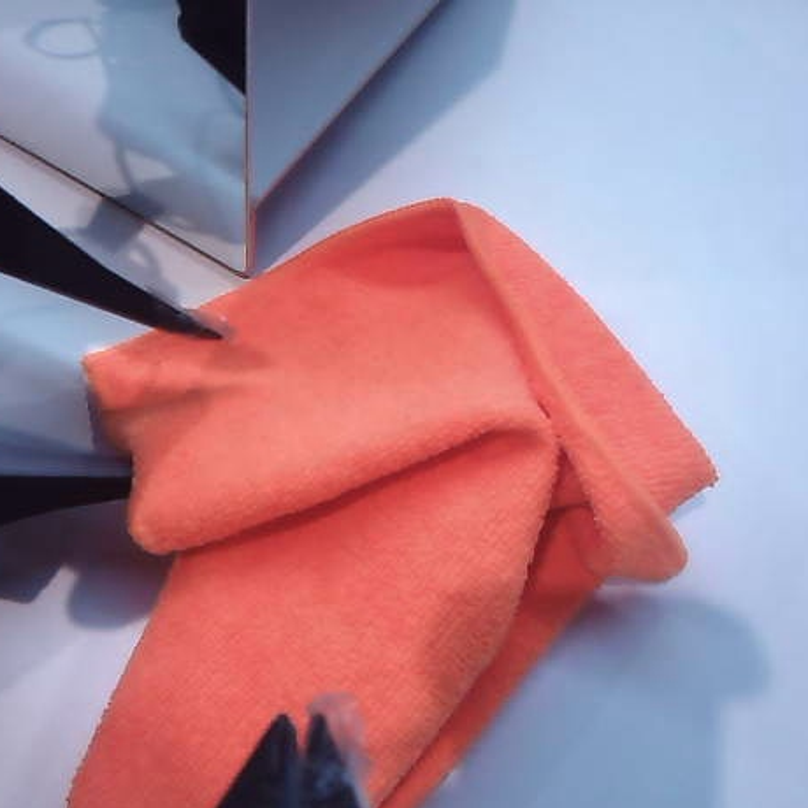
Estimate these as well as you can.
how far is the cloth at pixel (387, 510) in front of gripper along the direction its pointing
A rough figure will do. 11 cm
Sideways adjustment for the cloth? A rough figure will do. 1 cm right
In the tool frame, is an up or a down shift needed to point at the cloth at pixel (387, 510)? down
